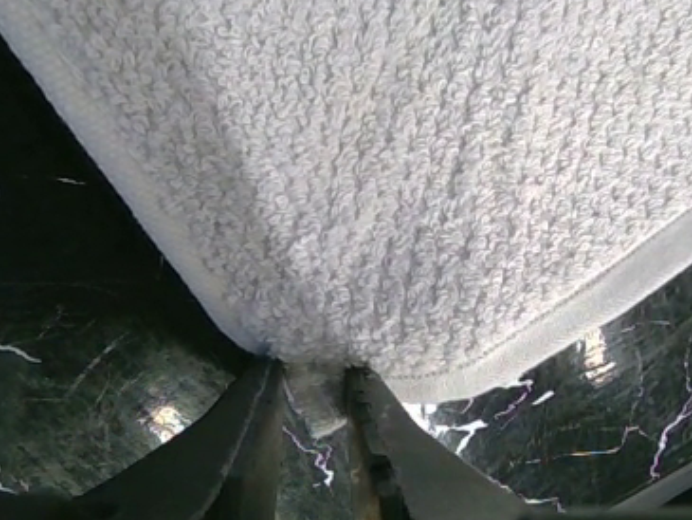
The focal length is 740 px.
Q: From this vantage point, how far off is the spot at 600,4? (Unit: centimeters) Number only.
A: 12.8
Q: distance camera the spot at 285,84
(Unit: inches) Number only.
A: 4.5
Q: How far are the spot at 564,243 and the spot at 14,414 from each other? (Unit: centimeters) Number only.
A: 11.2
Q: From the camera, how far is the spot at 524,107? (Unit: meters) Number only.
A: 0.131
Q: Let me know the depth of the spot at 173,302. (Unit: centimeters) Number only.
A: 13.5
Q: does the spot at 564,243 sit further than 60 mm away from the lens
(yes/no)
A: Yes.
